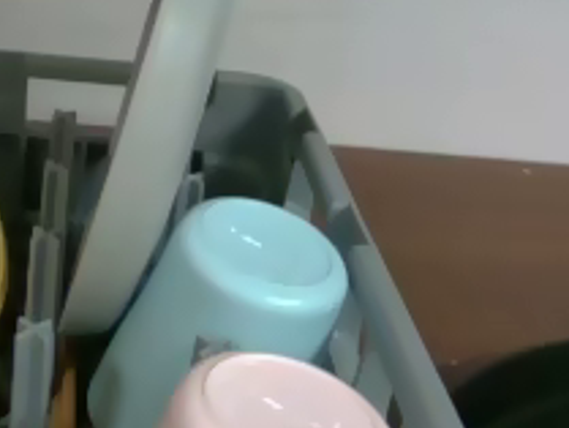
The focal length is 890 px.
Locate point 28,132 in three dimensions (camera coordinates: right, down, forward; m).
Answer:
(-0.130, -0.042, 0.439)

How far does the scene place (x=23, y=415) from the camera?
0.851 feet

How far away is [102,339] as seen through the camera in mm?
316

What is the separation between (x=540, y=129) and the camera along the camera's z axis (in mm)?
687

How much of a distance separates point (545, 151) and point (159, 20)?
0.48 meters

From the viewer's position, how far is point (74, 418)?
12.49 inches

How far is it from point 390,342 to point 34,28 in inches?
15.37

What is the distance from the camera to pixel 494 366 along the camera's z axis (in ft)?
1.34

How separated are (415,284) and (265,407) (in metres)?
0.30

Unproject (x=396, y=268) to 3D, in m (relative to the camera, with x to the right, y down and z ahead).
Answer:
(0.058, 0.030, 0.520)

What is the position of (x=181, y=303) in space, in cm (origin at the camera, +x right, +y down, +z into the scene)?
(-3.4, 2.9, 28.4)

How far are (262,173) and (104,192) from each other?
18.9 cm

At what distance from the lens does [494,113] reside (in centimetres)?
67.4

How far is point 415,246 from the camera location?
0.55 meters

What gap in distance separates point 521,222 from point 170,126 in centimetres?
37.8

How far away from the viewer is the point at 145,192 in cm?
28.0

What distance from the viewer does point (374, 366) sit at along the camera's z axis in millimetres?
287
